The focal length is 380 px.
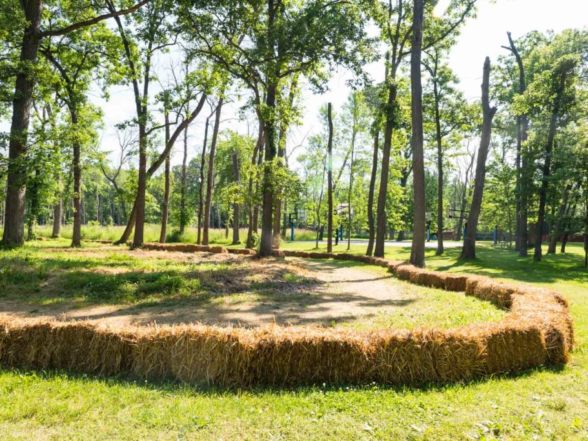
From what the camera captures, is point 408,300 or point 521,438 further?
point 408,300

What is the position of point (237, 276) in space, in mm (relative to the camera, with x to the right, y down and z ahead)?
(-1729, 1708, 11561)

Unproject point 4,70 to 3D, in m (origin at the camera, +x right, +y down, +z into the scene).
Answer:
(-11.11, -5.74, 14.40)

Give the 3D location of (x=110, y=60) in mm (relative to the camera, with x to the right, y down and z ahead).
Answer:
(-10201, -8872, 20834)

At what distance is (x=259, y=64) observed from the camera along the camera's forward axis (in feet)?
47.2

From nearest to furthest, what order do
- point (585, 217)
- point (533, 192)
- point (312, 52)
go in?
1. point (312, 52)
2. point (585, 217)
3. point (533, 192)

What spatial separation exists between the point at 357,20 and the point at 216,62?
6.34 m

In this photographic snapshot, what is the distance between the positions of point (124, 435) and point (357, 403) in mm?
2195

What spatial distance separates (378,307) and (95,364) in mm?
5954

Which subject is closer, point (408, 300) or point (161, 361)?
point (161, 361)

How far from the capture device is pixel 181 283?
383 inches

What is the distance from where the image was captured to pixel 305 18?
1309 centimetres

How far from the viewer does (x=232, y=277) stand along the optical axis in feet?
37.2

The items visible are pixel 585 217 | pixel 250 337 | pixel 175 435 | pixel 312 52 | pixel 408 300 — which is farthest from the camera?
pixel 585 217

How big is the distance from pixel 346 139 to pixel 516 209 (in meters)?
15.1

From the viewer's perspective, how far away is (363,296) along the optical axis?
10056 millimetres

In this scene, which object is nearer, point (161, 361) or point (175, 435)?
point (175, 435)

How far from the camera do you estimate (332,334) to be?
457cm

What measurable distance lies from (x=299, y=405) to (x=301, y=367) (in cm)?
62

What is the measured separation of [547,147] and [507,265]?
7.42 m

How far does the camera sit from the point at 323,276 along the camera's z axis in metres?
13.9

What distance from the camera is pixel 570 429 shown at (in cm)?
341

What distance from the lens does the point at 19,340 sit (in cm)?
477
